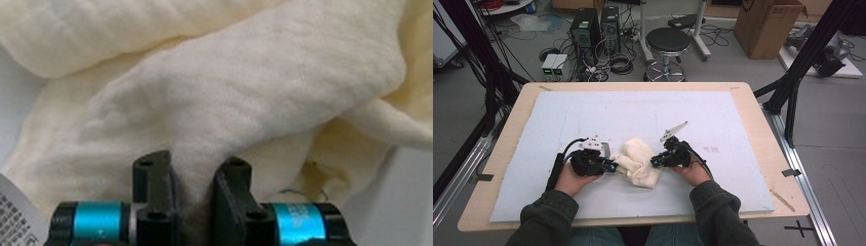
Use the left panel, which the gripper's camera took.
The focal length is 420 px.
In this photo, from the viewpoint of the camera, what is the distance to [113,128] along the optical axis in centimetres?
11.3

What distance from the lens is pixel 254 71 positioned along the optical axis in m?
0.11

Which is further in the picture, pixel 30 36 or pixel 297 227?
pixel 30 36

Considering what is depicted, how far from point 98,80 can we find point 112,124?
3.1cm

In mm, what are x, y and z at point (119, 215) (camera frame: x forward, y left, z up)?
(80, 19, -18)

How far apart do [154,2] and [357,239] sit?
0.340 feet

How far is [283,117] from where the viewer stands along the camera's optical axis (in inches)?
4.29

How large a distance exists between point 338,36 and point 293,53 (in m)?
0.01

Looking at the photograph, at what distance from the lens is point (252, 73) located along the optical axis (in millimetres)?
111

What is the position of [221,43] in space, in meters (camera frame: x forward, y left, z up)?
(0.119, -0.001, 0.021)

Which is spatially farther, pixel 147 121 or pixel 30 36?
pixel 30 36

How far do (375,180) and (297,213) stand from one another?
0.10 m

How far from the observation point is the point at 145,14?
0.432ft

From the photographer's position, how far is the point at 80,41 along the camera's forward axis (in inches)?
5.17

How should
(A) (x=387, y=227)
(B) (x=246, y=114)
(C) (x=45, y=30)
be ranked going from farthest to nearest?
(A) (x=387, y=227) → (C) (x=45, y=30) → (B) (x=246, y=114)

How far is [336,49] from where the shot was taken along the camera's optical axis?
0.12m

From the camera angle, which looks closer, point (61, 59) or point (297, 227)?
point (297, 227)

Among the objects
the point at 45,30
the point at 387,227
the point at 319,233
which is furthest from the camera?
the point at 387,227

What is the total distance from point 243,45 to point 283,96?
0.02 meters

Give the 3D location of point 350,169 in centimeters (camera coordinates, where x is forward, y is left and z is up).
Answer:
(14.4, -4.2, -1.5)

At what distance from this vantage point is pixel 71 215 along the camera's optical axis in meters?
0.08

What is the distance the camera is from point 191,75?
0.11 m
